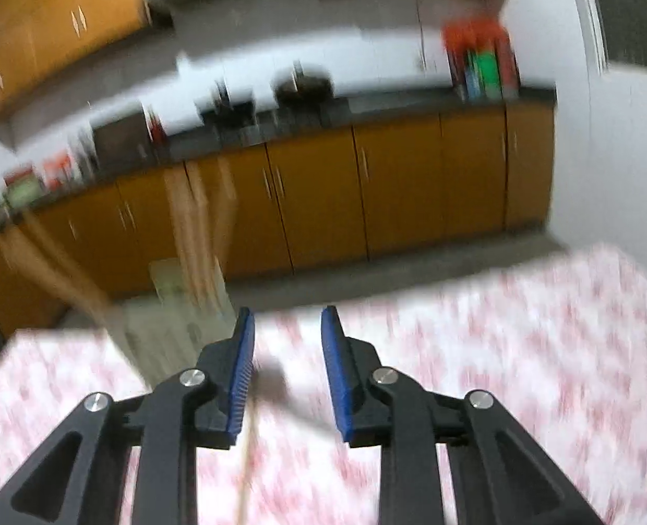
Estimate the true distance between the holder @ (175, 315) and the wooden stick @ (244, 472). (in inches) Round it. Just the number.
7
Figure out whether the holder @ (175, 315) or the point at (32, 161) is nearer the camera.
holder @ (175, 315)
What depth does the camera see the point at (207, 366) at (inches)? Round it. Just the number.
4
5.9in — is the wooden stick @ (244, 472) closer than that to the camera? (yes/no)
No
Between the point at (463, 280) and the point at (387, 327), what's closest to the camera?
point at (387, 327)
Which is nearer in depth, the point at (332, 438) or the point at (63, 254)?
point at (332, 438)
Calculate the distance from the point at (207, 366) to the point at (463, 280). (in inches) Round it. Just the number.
60
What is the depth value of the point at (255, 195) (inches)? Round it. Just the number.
56
